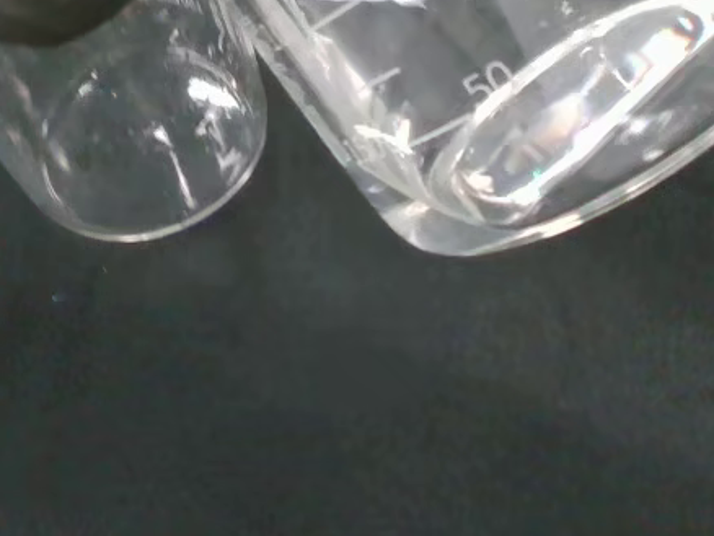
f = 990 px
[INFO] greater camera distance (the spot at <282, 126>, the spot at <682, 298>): the spot at <282, 126>
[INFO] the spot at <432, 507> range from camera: 20 cm
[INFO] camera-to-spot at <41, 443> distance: 22 cm
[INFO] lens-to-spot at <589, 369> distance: 21 cm
